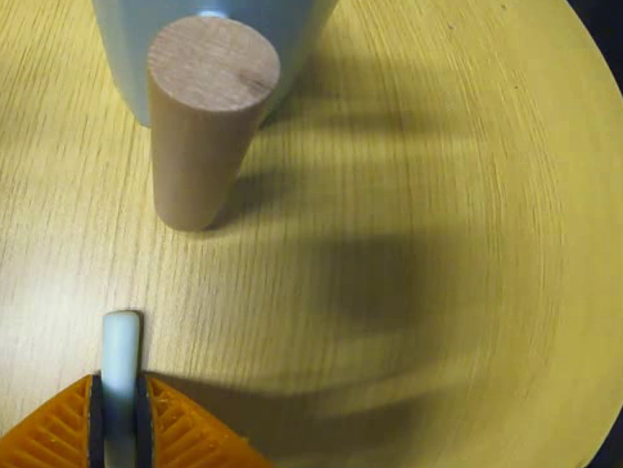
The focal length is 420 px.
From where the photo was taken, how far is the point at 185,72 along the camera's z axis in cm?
6.0

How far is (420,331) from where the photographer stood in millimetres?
177

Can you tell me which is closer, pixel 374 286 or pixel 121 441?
pixel 121 441

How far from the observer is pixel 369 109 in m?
0.19

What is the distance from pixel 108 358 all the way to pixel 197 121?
0.10 metres

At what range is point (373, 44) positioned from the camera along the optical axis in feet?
0.67

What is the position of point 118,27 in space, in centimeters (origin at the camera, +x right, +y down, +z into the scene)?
(-4.9, -6.9, 9.7)

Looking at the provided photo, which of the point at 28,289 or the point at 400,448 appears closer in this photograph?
the point at 28,289

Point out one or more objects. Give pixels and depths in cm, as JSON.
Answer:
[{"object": "toothbrush", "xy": [118, 359], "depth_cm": 12.5}]

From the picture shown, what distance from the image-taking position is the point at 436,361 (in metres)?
0.18

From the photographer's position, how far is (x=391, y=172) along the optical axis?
0.19 meters

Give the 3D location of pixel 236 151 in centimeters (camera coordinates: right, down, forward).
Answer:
(-1.4, -1.8, 8.0)

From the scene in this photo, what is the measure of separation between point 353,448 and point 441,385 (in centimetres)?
5.0

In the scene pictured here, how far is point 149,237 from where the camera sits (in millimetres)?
144

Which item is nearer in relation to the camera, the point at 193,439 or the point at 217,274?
the point at 193,439

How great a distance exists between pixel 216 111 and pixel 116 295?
105 millimetres

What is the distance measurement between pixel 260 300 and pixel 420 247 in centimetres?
7.8

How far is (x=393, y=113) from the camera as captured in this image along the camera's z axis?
0.20 metres
